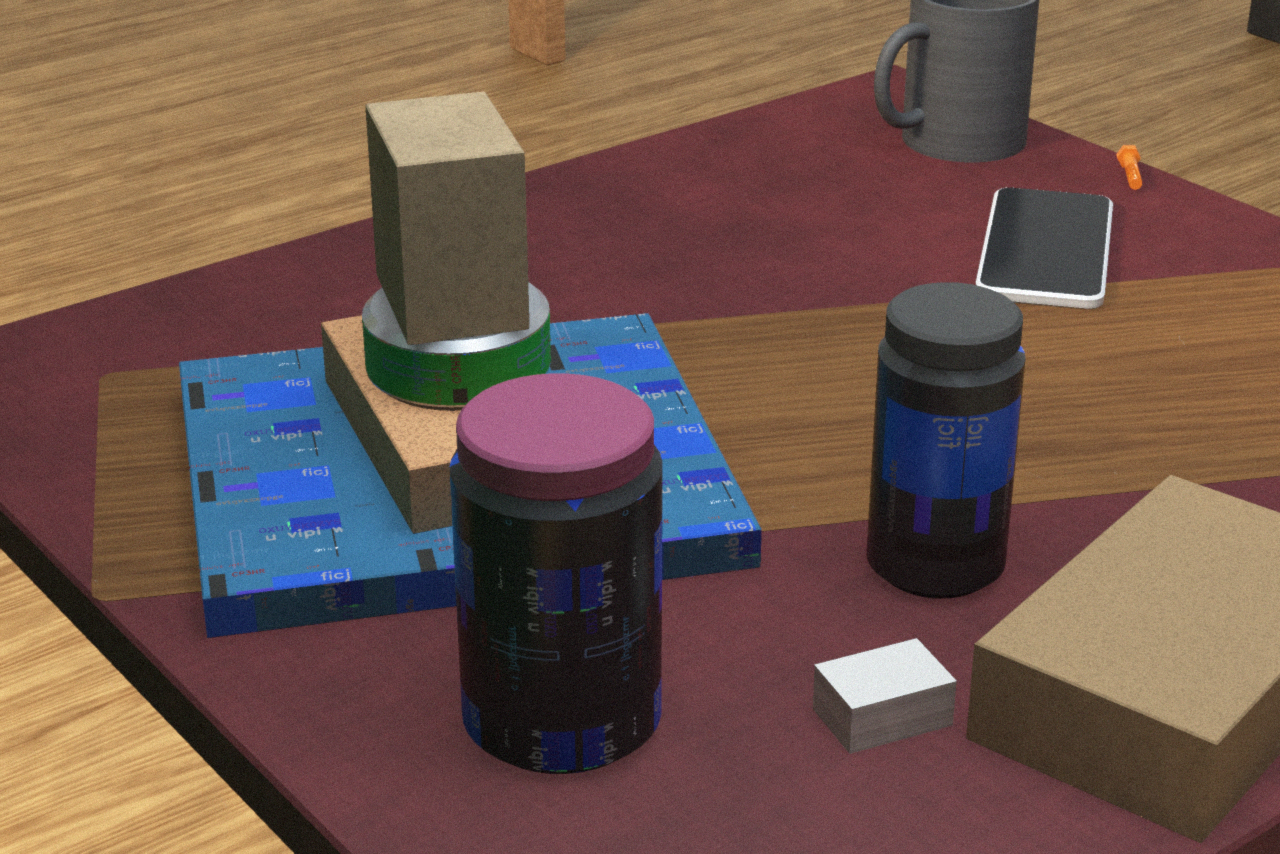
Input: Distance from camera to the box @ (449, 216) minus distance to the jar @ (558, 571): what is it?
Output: It's 5.7 in farther away.
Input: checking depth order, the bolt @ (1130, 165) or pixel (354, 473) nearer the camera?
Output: Pixel (354, 473) is nearer the lens.
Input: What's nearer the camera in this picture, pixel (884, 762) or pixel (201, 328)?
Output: It looks like pixel (884, 762) is nearer.
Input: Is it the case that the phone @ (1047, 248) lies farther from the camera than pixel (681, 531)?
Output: Yep
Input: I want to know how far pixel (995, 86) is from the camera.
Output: Depth: 53.0 in.
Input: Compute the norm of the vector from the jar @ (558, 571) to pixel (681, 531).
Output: About 6.8 in, straight-line.
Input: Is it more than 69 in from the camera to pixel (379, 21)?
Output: Yep
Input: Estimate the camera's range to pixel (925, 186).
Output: I'd say 52.6 in.
